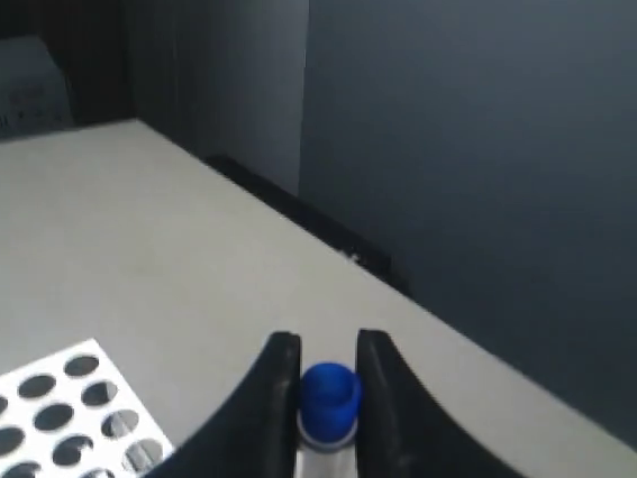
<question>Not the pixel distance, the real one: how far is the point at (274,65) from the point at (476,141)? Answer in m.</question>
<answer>Best guess: 0.522 metres.</answer>
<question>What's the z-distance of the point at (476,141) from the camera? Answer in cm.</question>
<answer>Maybe 79.9 centimetres.</answer>
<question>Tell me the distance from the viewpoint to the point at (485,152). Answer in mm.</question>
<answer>Looks like 792 millimetres.</answer>
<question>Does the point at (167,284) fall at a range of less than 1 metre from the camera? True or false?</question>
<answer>True.</answer>
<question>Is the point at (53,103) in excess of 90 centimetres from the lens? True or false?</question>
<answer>True.</answer>
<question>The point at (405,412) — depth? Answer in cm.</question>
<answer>8.5 centimetres from the camera.</answer>
